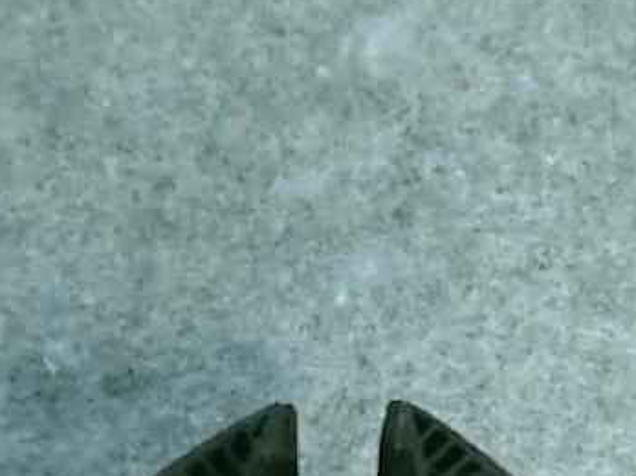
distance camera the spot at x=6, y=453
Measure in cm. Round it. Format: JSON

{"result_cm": 14}

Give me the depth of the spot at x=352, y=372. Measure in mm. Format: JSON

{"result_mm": 160}

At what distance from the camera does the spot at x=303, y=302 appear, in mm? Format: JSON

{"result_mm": 159}

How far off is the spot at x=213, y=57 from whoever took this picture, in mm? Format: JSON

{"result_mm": 162}

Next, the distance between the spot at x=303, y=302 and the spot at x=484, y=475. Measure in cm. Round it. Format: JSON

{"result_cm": 6}

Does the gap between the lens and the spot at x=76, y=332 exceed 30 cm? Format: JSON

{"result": false}

